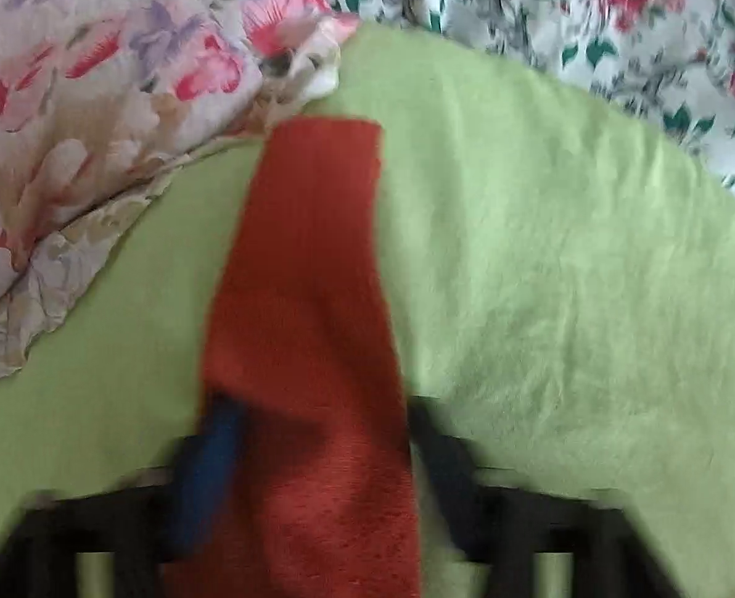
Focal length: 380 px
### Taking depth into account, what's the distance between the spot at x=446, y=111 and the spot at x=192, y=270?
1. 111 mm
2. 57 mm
1

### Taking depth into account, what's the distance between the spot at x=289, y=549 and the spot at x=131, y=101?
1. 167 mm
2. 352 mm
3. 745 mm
1

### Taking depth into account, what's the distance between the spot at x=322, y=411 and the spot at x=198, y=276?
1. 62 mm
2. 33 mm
1

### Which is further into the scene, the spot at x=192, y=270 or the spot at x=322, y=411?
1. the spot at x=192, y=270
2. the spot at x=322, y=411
1

